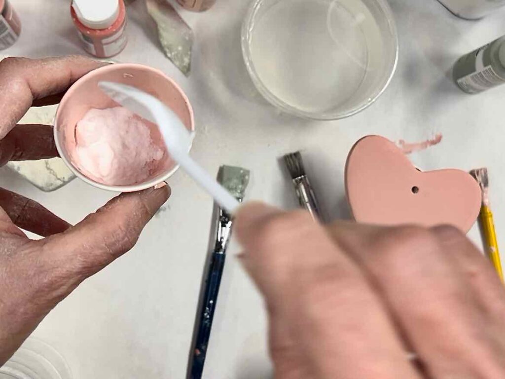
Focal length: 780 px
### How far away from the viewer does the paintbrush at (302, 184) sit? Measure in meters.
0.517

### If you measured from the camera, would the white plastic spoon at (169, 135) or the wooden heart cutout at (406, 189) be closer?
white plastic spoon

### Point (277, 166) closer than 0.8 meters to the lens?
yep

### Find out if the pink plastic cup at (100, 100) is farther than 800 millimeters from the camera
nope

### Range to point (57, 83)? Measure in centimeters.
43.0

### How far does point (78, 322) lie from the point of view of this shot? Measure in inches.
19.6

